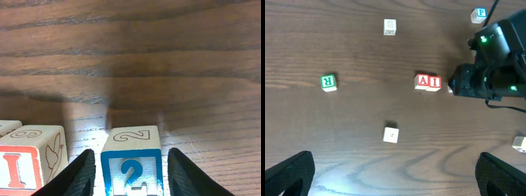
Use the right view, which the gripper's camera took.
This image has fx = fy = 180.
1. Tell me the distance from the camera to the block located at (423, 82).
433 mm
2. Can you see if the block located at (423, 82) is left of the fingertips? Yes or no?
no
